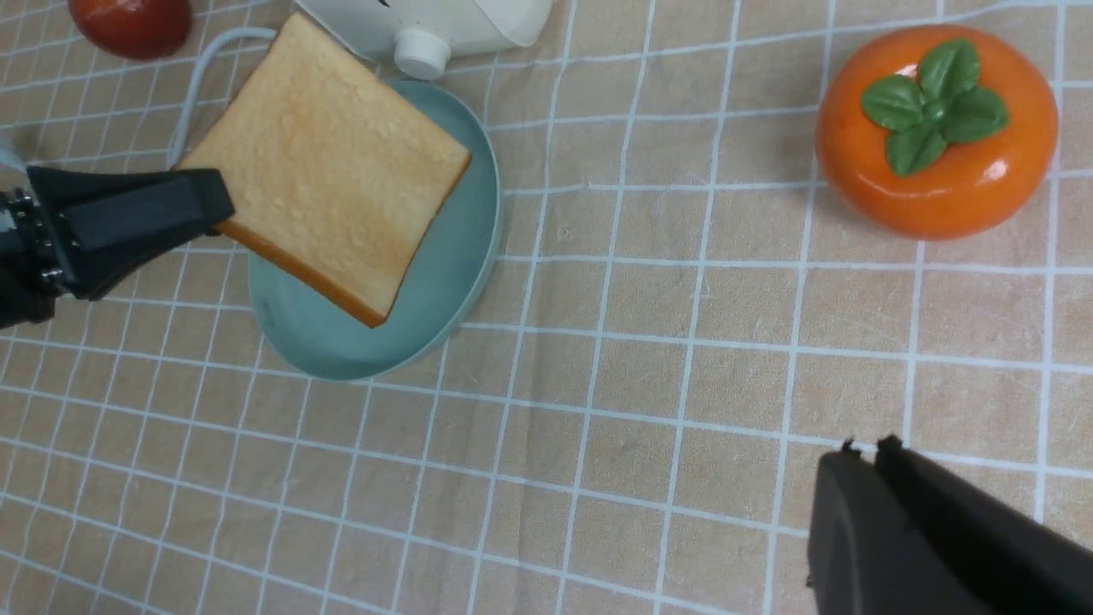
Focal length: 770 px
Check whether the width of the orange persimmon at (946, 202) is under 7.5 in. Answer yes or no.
Yes.
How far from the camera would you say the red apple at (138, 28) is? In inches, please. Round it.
23 in.
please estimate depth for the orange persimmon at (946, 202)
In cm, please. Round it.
29 cm.
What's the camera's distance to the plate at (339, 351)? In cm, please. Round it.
47 cm.
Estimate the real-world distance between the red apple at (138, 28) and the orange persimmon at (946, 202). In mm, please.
574 mm.
